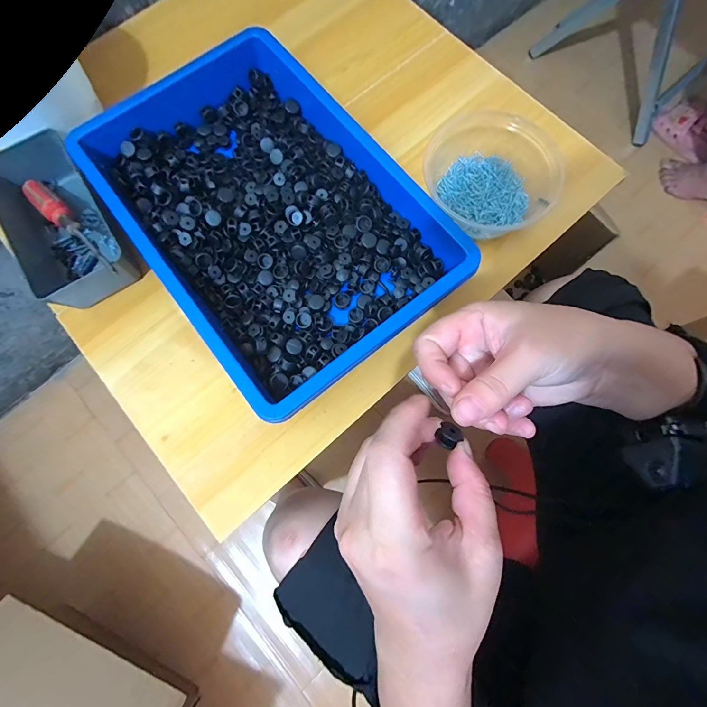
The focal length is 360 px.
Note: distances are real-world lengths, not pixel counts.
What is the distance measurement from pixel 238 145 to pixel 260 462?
358mm

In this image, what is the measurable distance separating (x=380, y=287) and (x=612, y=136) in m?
1.154

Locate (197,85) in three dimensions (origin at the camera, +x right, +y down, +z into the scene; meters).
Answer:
(-0.174, -0.299, 0.402)

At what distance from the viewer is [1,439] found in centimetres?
84.9

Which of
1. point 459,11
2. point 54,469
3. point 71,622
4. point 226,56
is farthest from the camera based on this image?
point 459,11

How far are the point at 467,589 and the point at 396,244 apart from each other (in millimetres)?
309

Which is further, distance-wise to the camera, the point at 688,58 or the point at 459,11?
the point at 688,58

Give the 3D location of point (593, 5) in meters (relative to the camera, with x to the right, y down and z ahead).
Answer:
(0.621, -0.898, 0.933)

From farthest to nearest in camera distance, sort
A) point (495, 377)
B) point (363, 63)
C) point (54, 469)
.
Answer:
point (54, 469)
point (363, 63)
point (495, 377)

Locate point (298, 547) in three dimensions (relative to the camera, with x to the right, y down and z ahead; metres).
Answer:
(-0.053, 0.186, 0.347)

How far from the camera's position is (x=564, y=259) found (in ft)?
2.662

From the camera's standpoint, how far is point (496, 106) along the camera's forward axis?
448 mm

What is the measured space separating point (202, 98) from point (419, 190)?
0.914 feet

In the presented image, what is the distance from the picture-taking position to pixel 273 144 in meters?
0.408

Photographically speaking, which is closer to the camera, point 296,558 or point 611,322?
point 611,322

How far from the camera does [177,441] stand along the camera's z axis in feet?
1.162

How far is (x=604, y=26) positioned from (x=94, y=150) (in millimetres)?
1517

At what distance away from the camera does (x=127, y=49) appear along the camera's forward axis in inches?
18.64

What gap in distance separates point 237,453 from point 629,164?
132.9 centimetres

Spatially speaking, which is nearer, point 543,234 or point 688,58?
point 543,234

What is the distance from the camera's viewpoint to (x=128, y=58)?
472 millimetres

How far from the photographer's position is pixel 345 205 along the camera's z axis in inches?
14.99

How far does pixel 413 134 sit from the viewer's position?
452mm
